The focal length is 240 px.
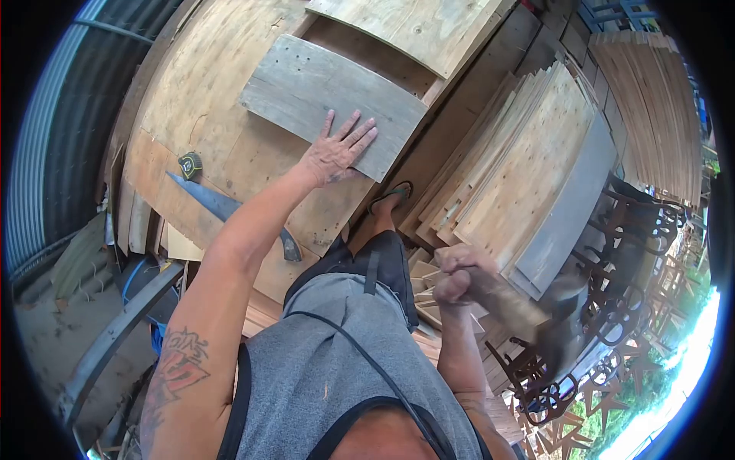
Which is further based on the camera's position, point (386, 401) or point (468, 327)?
point (468, 327)

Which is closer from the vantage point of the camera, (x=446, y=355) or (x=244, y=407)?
(x=244, y=407)

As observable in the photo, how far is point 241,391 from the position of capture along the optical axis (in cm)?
15.0

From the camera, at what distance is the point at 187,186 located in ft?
1.72

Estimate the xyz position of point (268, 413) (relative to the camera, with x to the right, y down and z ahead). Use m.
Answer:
(-0.078, 0.145, 0.135)

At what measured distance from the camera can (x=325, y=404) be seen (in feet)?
0.55

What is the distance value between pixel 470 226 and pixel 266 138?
0.85 m

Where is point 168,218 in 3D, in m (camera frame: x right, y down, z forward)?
(-0.624, -0.044, 0.545)

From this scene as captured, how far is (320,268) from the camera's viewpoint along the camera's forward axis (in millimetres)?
587

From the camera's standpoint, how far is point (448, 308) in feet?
1.11

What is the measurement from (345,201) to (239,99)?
36.8 centimetres

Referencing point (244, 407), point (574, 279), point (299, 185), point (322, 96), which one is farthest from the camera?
point (574, 279)

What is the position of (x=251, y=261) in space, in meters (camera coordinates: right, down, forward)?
(-0.148, 0.036, 0.277)

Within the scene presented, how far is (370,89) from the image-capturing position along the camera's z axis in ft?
1.43

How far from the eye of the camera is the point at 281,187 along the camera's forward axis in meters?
0.36

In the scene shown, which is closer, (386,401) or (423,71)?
(386,401)

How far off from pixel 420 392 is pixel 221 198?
24.54 inches

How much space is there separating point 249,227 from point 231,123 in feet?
1.31

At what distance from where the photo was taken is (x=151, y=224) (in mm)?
1162

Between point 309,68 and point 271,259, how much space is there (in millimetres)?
491

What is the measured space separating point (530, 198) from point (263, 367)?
1202 millimetres

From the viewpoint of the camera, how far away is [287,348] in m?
0.25

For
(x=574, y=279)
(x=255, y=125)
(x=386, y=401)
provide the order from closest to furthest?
(x=386, y=401) → (x=255, y=125) → (x=574, y=279)
